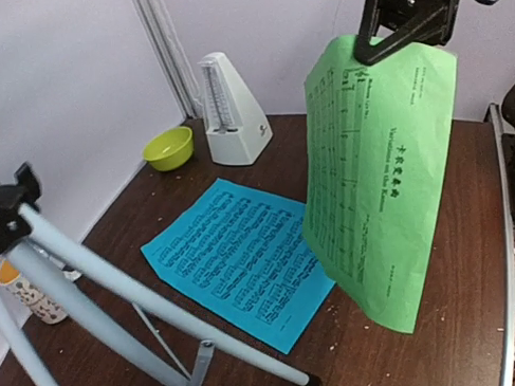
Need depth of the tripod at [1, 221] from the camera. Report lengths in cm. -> Around 14.3 cm.
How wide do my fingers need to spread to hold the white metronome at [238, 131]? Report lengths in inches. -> That'd be about 3.8 in.
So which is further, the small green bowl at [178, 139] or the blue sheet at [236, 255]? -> The small green bowl, it's more distant.
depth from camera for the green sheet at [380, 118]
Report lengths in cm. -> Around 23.3 cm.
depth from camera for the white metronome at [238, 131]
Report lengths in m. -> Roughly 0.603 m.
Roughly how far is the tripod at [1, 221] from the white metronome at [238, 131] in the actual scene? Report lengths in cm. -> Around 49.4 cm, point to point.
